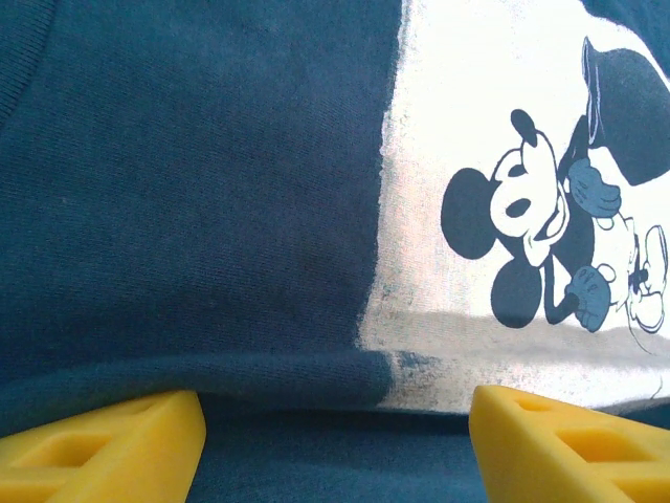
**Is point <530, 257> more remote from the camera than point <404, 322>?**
Yes

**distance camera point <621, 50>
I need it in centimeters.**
18.1 centimetres

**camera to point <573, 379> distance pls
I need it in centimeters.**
15.0 centimetres

